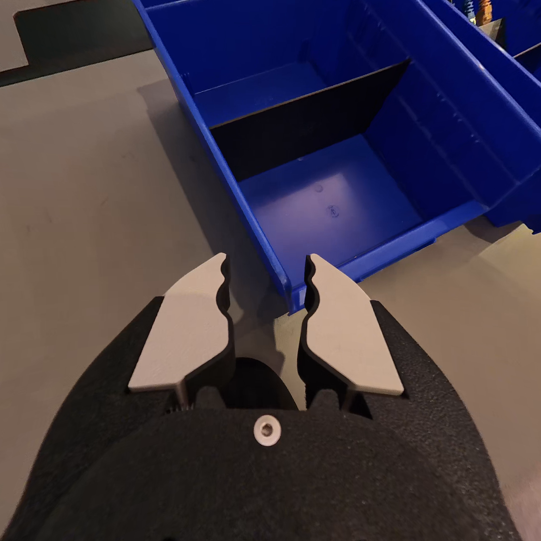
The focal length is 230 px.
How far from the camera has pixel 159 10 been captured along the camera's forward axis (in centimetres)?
20.1

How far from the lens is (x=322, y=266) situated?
4.50 inches

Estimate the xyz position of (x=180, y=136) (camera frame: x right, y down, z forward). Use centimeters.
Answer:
(-10.3, -15.3, 26.0)

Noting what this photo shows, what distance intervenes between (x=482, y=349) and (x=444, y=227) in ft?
0.426

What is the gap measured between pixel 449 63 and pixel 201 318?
0.269 metres

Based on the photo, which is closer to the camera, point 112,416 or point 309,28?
point 112,416

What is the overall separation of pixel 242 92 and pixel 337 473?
1.162 feet

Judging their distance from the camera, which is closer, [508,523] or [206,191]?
[508,523]

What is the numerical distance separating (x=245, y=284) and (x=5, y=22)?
451 mm

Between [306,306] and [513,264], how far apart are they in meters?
0.282

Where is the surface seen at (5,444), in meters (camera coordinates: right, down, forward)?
(-0.205, 0.134, 0.176)

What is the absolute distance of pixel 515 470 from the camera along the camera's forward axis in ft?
0.644

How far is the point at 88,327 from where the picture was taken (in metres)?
0.202

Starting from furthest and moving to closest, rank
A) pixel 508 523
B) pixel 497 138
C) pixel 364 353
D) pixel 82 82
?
pixel 82 82 → pixel 497 138 → pixel 364 353 → pixel 508 523

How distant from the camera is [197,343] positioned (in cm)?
7.3

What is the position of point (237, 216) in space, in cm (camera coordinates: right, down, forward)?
(-3.5, -5.6, 24.0)

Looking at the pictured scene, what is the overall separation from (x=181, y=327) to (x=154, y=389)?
0.83 inches

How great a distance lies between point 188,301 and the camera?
90 millimetres

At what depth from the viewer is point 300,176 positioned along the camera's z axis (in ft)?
0.842

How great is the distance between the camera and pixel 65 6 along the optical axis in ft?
0.977

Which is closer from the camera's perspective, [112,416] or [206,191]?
[112,416]

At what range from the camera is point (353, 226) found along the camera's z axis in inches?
9.67

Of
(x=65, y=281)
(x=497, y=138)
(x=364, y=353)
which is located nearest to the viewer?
(x=364, y=353)
